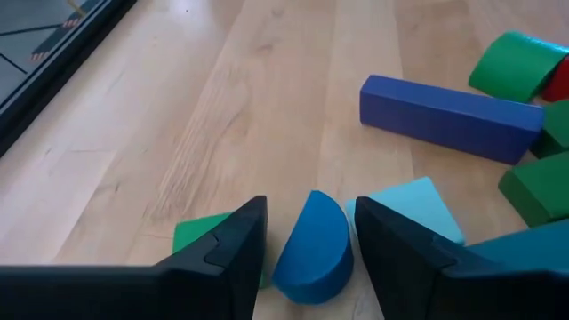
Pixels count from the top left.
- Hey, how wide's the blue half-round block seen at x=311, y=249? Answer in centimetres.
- 2.7 cm
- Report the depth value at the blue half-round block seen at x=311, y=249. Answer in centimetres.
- 10.0 cm
